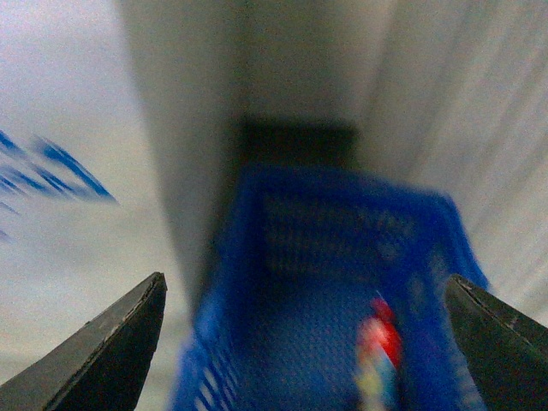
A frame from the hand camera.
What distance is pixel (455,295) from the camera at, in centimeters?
The z-distance from the camera to pixel (455,295) is 9.4 centimeters.
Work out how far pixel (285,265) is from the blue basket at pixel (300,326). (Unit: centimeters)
The distance separating pixel (285,265) and the blue basket at pixel (300,326) is roughly 11.4 centimeters.
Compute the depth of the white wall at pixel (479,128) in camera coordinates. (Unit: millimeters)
The white wall at pixel (479,128) is at a depth of 456 millimeters.
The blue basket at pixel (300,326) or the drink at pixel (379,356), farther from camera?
Of the two, the blue basket at pixel (300,326) and the drink at pixel (379,356), the farther is the blue basket.
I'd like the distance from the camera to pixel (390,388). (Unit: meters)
From where the picture was taken, pixel (390,388) is about 0.486 meters away.
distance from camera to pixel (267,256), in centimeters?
Measured from the camera, pixel (267,256) is 63.5 centimeters away.
